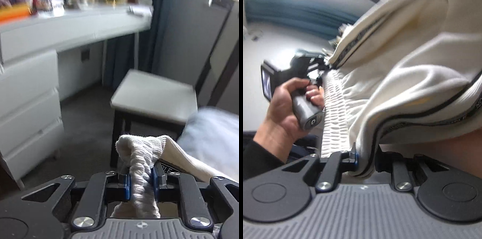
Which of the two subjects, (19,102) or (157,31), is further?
(157,31)

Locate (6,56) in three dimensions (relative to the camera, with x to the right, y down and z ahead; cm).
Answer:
(-40.4, -21.3, 58.2)

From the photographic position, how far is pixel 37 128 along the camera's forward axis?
2.863 ft

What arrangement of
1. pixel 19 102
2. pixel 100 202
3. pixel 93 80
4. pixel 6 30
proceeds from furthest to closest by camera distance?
pixel 93 80 → pixel 19 102 → pixel 6 30 → pixel 100 202

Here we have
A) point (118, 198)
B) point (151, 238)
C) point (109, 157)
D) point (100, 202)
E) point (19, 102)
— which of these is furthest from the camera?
point (109, 157)

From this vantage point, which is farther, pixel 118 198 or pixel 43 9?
pixel 43 9

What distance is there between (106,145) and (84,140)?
149 mm

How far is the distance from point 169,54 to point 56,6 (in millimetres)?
976

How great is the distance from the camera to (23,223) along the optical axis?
0.182 feet

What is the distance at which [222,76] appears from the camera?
0.66m

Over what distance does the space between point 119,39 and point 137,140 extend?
155.3 cm

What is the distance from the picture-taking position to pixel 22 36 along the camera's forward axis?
603mm

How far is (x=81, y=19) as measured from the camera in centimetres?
79.6

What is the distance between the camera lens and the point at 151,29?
1.42m

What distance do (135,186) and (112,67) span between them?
1.66 m

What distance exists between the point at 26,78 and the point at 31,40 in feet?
0.50

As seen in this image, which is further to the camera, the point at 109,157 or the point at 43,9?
the point at 109,157

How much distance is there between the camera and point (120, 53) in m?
1.58

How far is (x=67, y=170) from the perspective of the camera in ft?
3.51

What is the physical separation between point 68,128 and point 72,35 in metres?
0.71

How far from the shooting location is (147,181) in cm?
11.1

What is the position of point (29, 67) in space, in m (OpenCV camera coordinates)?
(-0.358, -0.198, 0.692)

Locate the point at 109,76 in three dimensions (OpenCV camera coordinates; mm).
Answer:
(-92, -385, 1743)
